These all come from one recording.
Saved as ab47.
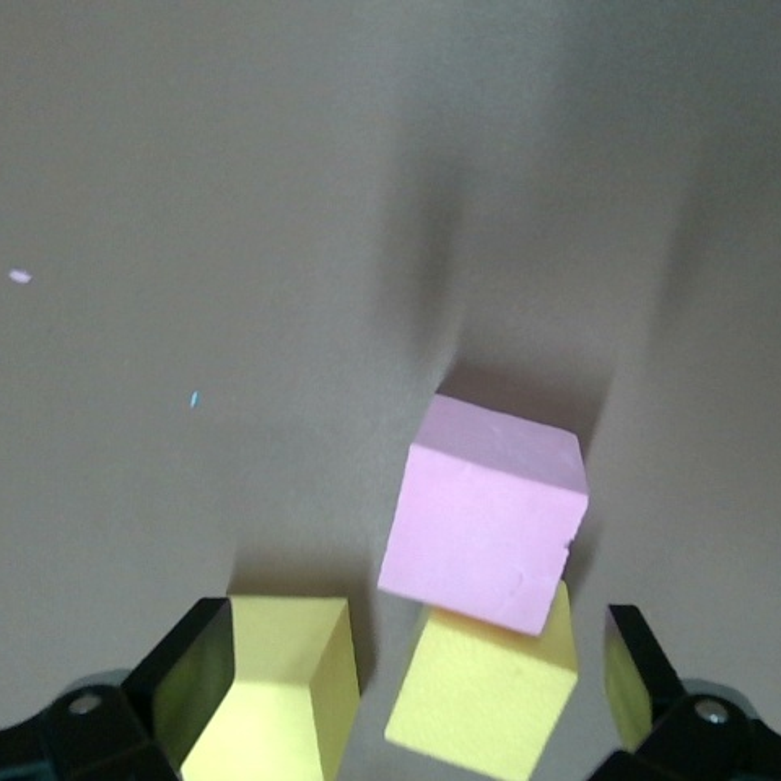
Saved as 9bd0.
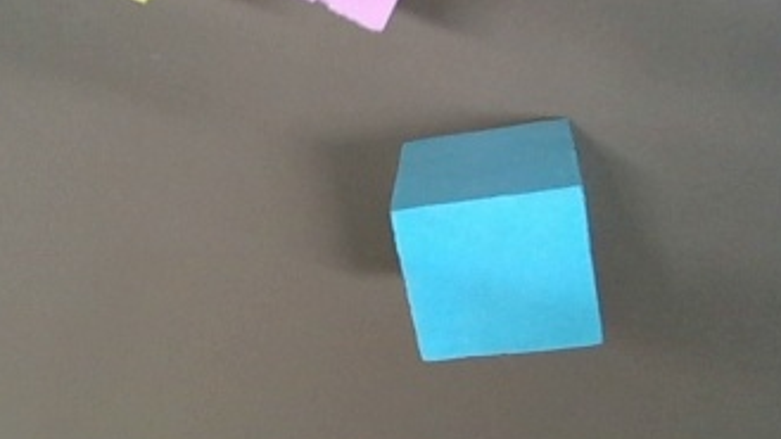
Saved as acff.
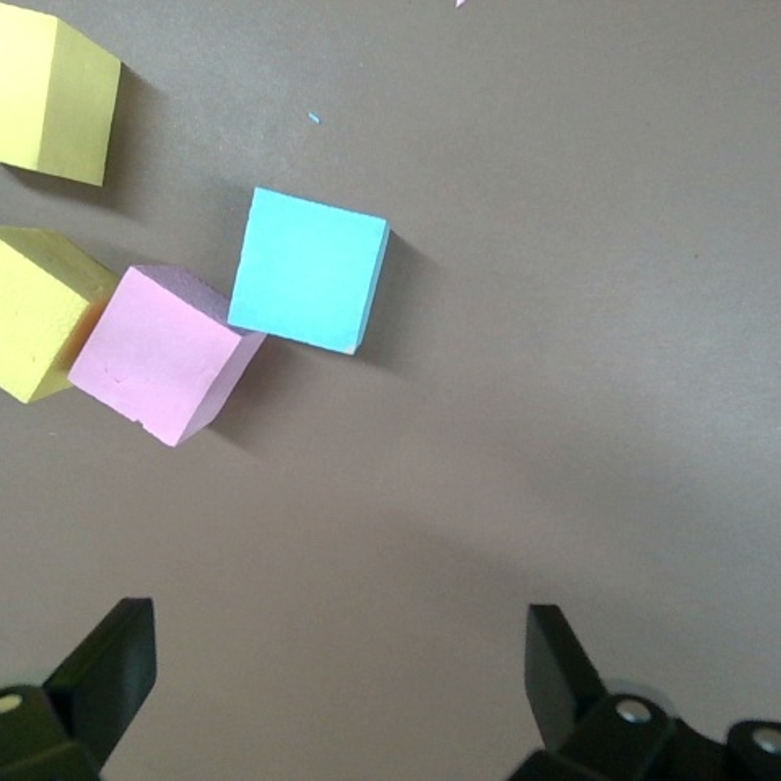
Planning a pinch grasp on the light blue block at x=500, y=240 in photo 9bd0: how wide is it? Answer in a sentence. For the light blue block at x=500, y=240 in photo 9bd0, the width is 2.4 inches.
